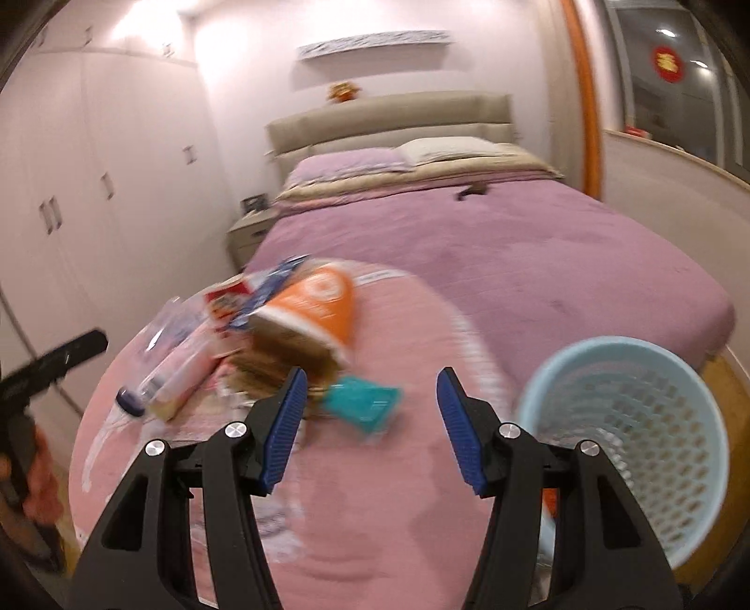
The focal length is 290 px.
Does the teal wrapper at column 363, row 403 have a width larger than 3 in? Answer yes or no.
No.

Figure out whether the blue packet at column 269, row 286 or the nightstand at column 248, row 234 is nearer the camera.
The blue packet.

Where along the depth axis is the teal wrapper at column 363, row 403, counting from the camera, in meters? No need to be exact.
Approx. 0.21 m.

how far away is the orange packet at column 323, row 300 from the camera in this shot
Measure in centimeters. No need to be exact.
Approx. 28 cm.

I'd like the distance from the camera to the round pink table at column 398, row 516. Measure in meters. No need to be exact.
Approx. 0.15 m.

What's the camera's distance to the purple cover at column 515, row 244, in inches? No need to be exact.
Approx. 32 in.

